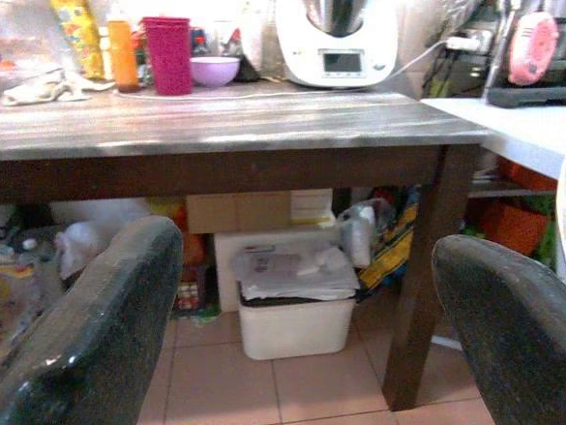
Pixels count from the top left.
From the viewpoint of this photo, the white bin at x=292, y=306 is 96.2 cm away.
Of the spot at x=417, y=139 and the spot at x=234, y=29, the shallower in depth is the spot at x=417, y=139.
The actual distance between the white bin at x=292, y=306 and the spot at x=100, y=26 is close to 87.6 cm.
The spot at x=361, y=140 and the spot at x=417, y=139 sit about 8.8 cm from each other.
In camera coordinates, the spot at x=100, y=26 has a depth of 103.4 cm.
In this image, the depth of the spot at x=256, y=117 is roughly 67.9 cm.
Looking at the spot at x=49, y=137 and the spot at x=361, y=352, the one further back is the spot at x=361, y=352.
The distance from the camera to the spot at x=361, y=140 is 58.1 cm.
